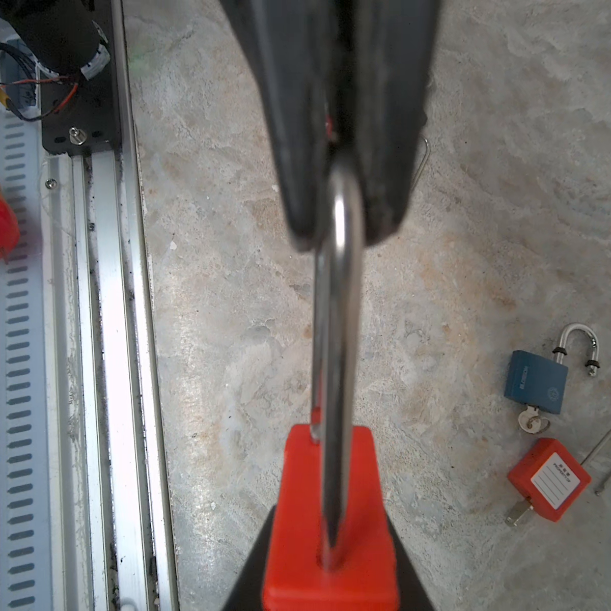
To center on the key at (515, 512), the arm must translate right.
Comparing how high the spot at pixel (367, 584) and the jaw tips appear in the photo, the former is lower.
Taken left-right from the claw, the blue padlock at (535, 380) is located 0.18m right.
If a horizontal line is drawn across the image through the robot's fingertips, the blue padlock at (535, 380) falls above it.
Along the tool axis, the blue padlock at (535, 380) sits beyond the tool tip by 0.17m.
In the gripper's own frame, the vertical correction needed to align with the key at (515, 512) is 0.16m down.
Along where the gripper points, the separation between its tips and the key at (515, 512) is 0.12m.
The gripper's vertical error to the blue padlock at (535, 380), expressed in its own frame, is 0.08m down.
